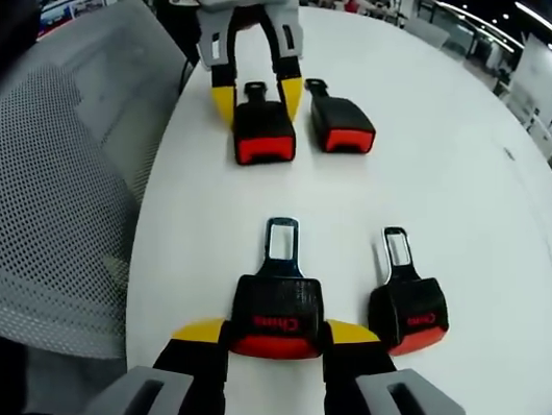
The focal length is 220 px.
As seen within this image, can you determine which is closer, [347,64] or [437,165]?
[437,165]

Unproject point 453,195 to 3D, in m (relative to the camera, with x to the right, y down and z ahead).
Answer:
(0.202, -0.015, 0.191)

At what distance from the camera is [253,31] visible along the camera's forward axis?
48.8cm

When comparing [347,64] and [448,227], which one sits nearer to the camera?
[448,227]

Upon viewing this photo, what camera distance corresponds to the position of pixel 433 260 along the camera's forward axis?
0.153 m

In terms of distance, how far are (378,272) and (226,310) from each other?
0.113 meters

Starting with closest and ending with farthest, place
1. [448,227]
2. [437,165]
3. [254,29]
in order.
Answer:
[448,227], [437,165], [254,29]

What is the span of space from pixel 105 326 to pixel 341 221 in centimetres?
20.1

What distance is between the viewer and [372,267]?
0.151 metres

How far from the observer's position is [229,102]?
0.196m

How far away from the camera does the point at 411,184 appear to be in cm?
19.5

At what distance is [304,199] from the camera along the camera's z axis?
7.08 inches

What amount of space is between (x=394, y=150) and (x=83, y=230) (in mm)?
316

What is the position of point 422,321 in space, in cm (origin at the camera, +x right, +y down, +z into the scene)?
(8.9, 6.7, 9.8)

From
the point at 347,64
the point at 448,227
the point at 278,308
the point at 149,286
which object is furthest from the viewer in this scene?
the point at 347,64

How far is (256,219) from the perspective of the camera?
6.65 inches

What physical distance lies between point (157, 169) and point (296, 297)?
0.573ft

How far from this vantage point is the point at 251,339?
98 mm

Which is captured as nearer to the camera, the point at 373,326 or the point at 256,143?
the point at 373,326

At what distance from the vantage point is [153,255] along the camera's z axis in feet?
0.489

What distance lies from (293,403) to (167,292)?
116 mm

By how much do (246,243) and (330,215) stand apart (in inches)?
2.75

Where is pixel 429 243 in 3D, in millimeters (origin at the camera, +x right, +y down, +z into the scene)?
(138, 31, 161)
